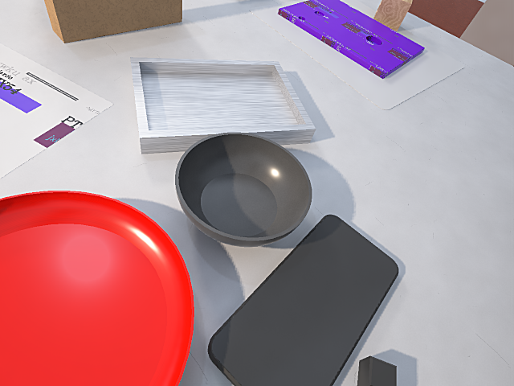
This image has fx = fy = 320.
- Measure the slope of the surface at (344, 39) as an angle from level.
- Roughly 0 degrees.
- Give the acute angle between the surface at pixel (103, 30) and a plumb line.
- Roughly 0 degrees.
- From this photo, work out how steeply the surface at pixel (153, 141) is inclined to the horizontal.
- Roughly 88 degrees.
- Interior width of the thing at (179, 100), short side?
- Roughly 10.4 centimetres.
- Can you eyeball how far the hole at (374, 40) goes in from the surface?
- Roughly 0.7 centimetres.
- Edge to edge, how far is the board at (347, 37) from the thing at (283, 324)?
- Roughly 27.6 centimetres.
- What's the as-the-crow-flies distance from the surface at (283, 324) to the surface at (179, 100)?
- Roughly 23.6 centimetres.
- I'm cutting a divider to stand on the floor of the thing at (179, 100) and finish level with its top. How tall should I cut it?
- Roughly 1.2 centimetres.
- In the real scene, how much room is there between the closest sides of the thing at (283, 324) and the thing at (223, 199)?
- Roughly 1.5 centimetres.
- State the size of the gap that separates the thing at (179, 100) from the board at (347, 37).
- Roughly 13.9 centimetres.
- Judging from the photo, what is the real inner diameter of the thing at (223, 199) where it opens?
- Roughly 10.0 centimetres.
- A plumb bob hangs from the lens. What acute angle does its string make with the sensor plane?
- Roughly 51 degrees.
